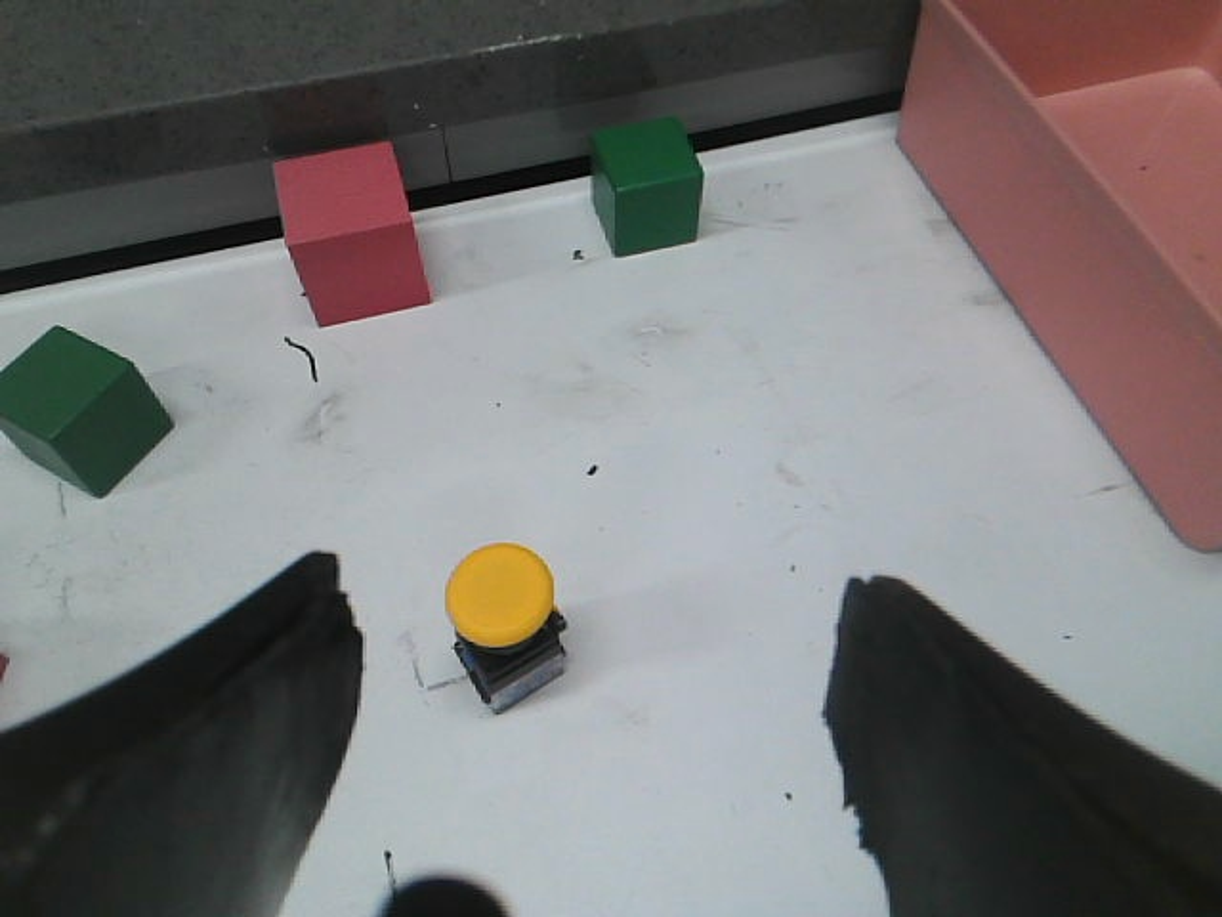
To crop this photo so the green cube @ <83, 411> stays in but the pinkish-red cube @ <350, 230> is cut off, which side should I trim from, right or left?
(A) right
(B) left
A
If this photo were rotated 180 degrees, would the pinkish-red cube @ <350, 230> end up to the right or left of the green cube @ <83, 411>?
(A) left
(B) right
A
Would a line sliding down from the top of the photo reach the green cube @ <83, 411> before the pinkish-red cube @ <350, 230>?
(A) yes
(B) no
B
